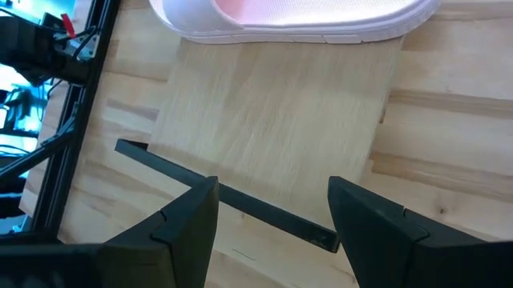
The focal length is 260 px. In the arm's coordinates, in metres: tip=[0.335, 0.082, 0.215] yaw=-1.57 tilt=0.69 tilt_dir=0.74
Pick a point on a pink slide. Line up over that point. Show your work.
Pink slide: at (211, 21)
Where the gripper would land: (359, 181)
Gap right in the picture ≈ -0.075 m
Gap up in the picture ≈ 0.122 m
Picture right, in the arm's axes = (cos(yaw), sin(yaw)) = (cos(-1.57), sin(-1.57)) = (0.001, -1.000)
Picture up, in the arm's axes = (-sin(yaw), cos(yaw)) = (1.000, 0.001)
Move = gap right * picture right + gap up * picture up = -0.075 * (0.001, -1.000) + 0.122 * (1.000, 0.001) = (0.122, 0.075) m
Target = tip + move = (0.335, 0.082) + (0.122, 0.075) = (0.457, 0.157) m
Distance to move = sqrt(0.122^2 + 0.075^2) = 0.143 m
Lined up to begin with (within 0.02 m)? 0.143 >= 0.02, so no
